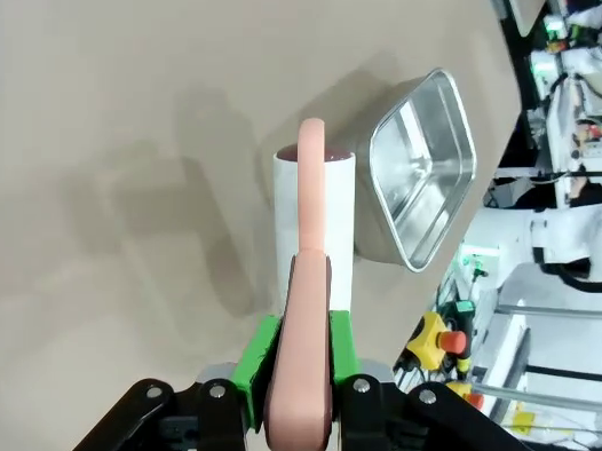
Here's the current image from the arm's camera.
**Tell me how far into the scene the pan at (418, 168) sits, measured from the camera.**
approximately 0.434 metres

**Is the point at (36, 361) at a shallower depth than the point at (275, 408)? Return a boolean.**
false

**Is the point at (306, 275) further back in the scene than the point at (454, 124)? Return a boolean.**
false

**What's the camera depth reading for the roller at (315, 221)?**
approximately 0.184 metres

